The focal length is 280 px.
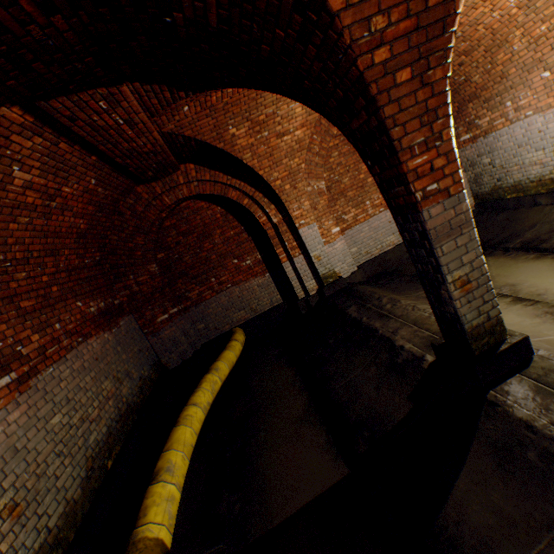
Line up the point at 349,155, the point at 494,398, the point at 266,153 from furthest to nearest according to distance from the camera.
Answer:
the point at 349,155 → the point at 266,153 → the point at 494,398

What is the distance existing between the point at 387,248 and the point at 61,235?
7.58 meters

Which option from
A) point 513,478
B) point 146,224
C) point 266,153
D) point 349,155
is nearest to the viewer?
point 513,478

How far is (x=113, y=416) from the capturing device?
445 centimetres

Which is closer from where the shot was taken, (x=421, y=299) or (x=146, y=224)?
(x=421, y=299)

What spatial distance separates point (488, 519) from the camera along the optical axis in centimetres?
202

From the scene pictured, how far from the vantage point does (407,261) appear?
809cm

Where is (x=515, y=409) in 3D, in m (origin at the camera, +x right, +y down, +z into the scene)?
(2.02, 1.13, 2.35)

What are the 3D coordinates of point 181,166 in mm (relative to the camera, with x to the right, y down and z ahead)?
(-2220, -2562, 6430)

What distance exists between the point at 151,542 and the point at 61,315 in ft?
11.1

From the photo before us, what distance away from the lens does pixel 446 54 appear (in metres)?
2.17

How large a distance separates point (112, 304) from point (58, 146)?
3.51 meters

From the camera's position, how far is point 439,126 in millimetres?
2334

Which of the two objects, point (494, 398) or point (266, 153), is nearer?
point (494, 398)

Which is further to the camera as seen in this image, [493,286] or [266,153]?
[266,153]

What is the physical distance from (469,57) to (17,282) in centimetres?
900

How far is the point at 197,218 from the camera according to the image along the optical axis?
7.36m

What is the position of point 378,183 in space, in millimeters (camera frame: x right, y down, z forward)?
(1033, -945, 2812)

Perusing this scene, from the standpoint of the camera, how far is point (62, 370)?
3.90 meters

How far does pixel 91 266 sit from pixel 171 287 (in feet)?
7.11

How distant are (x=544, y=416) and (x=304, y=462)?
8.04 ft

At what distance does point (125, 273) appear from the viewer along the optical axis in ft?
21.5

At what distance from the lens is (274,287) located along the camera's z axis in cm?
794
